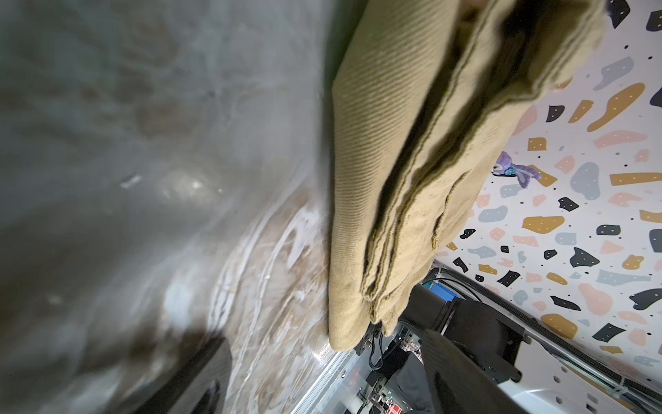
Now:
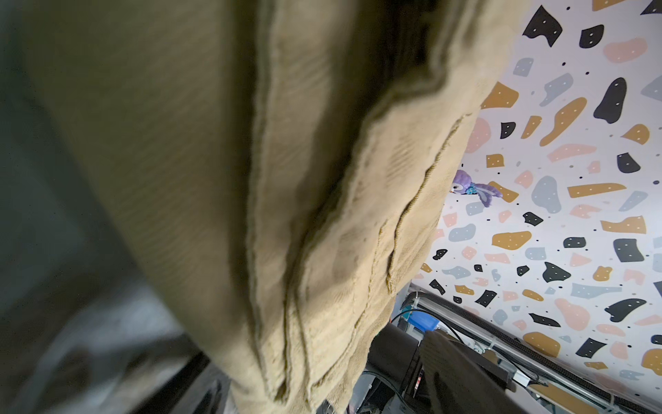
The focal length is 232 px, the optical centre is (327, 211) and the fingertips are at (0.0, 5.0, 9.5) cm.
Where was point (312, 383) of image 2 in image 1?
[384, 295]
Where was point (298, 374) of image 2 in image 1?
[382, 281]
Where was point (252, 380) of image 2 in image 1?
[356, 272]
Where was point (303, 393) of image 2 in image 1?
[374, 303]
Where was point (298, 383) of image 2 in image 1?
[379, 288]
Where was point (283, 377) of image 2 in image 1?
[374, 278]
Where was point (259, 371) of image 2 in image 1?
[365, 266]
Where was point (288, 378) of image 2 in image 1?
[377, 280]
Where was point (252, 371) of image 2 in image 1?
[359, 265]
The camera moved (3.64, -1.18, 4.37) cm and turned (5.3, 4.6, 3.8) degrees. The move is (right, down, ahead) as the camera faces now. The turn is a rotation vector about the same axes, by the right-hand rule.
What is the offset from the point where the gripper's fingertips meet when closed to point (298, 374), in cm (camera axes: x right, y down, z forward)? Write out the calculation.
Match in image 1: (382, 281)
Lens distortion: small
Without the rotation = (382, 281) rotated by (-5.3, -4.6, -3.8) degrees = (369, 300)
Parallax in y = 300 − 374 = -74 px
Pixels from centre = 300 − 211 = 89 px
Depth = (focal length × move down − pixels from centre × move ahead) / parallax = (232 × (-1.18) − 89 × 4.37) / (-74) = (-273.76 − 388.93) / (-74) = -662.69 / (-74) = 9.0 cm
Right of the camera ≈ -1.1 cm
Down from the camera ≈ 5.9 cm
From the fingertips = (right, down, depth) − fingertips = (-1.1, 5.9, 9.0) − (0.0, 5.0, 9.5) = (-1.1, 0.9, -0.5) cm
Would closing now pinch that exact spot? yes
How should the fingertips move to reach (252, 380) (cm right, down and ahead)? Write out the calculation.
Match in image 1: (356, 272)
Lens distortion: small
Without the rotation = (356, 272) rotated by (-5.3, -4.6, -3.8) degrees = (343, 294)
Parallax in x = 343 − 252 = 91 px
Pixels from centre = 343 − 327 = 16 px
Depth = (focal length × move right − pixels from centre × move ahead) / parallax = (232 × 3.64 − 16 × 4.37) / 91 = (844.48 − 69.92) / 91 = 774.56 / 91 = 8.5 cm
Right of the camera ≈ -2.7 cm
Down from the camera ≈ 5.8 cm
From the fingertips = (right, down, depth) − fingertips = (-2.7, 5.8, 8.5) − (0.0, 5.0, 9.5) = (-2.7, 0.8, -1.0) cm
Would closing now pinch that exact spot? maybe
